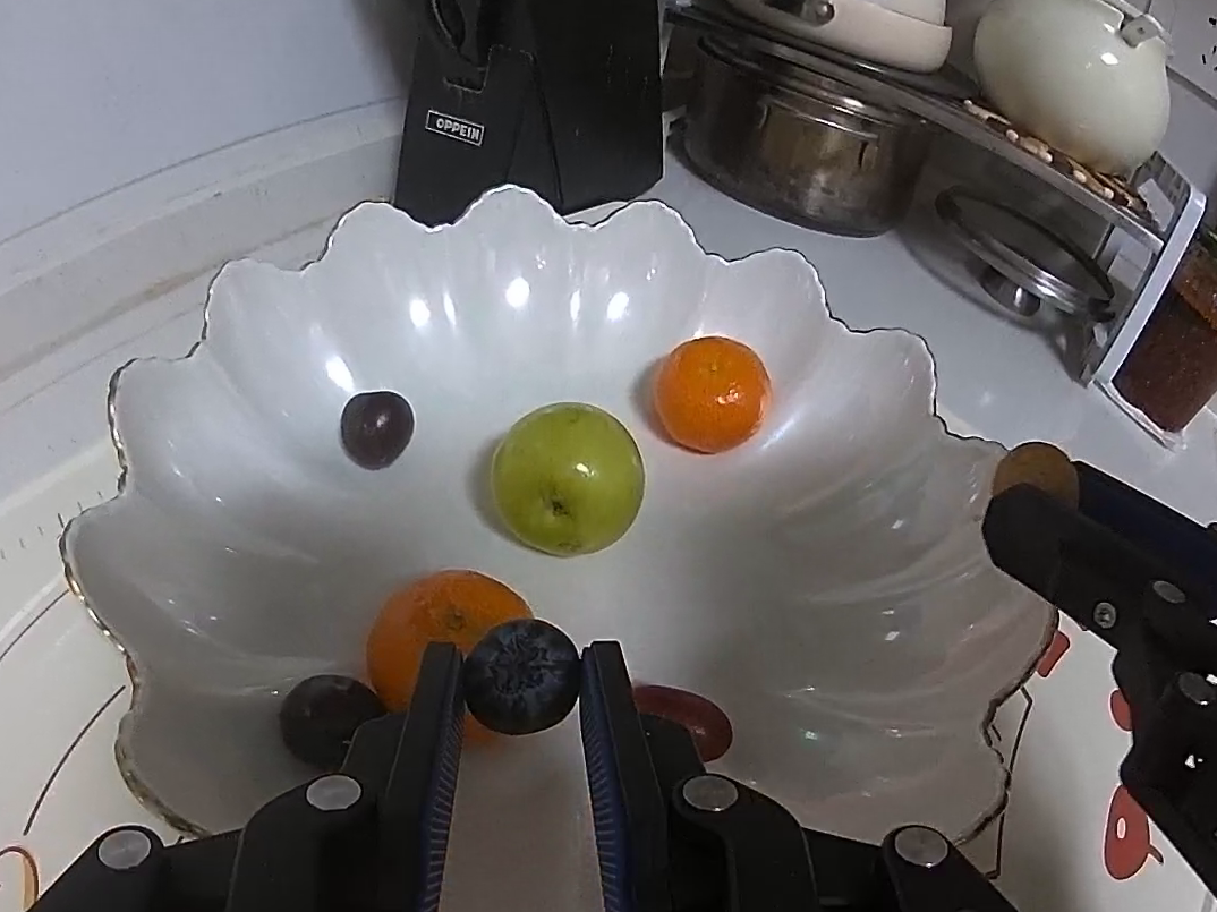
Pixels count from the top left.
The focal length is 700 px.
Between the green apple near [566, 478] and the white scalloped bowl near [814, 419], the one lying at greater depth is the white scalloped bowl.
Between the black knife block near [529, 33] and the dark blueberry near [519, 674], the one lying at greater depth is the black knife block.
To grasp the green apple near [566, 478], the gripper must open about 4.8 cm.
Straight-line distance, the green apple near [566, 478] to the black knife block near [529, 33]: 22.4 cm.
